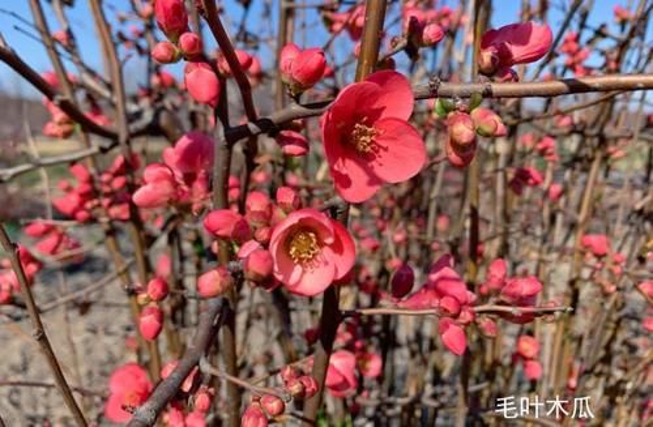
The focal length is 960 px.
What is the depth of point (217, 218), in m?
0.29
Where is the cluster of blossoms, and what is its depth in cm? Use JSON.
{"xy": [281, 246], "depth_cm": 28.8}
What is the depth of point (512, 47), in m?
0.28
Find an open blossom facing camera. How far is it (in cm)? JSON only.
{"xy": [372, 136], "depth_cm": 29.5}
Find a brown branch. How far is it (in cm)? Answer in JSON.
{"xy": [436, 312], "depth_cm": 29.6}
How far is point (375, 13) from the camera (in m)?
0.26
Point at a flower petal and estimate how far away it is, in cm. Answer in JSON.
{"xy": [397, 150], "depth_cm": 28.9}
